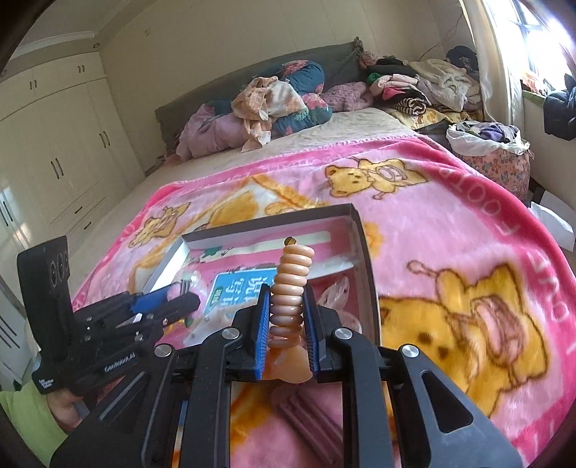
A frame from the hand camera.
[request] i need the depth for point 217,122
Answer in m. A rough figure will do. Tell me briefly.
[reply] The estimated depth of point 217,122 from the camera is 1.15 metres.
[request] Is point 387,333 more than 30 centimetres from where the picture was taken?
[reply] no
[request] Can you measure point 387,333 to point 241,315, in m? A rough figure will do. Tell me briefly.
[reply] Going straight from point 387,333 to point 241,315 covers 0.15 metres.
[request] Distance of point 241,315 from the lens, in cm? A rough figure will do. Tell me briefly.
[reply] Point 241,315 has a depth from the camera of 9 centimetres.
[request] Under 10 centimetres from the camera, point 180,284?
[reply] no
